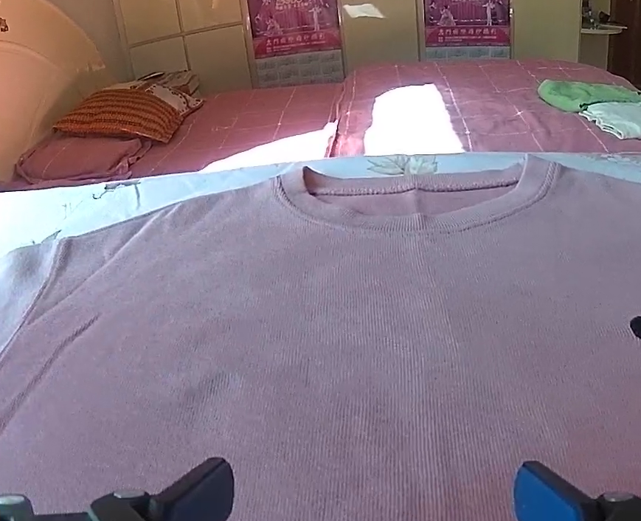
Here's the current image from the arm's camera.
As for the striped pillow at pixel (125, 114) and the pink knit sweater at pixel (391, 317), the farther away is the striped pillow.
The Euclidean distance from point (182, 398) to the pink knit sweater at pixel (391, 317) measures eleven centimetres.
In this image, the depth of the pink checked bed at pixel (465, 96) is roughly one hundred forty-two centimetres.
The camera sees point (182, 398) at a depth of twenty-three centimetres.
The range from the camera to point (372, 314) is twenty-seven centimetres.
The distance from the camera to point (418, 32) comes out to two hundred twenty-two centimetres.
The actual distance between the striped pillow at pixel (125, 114) and the pink checked bed at pixel (465, 96) is close to one hundred centimetres.
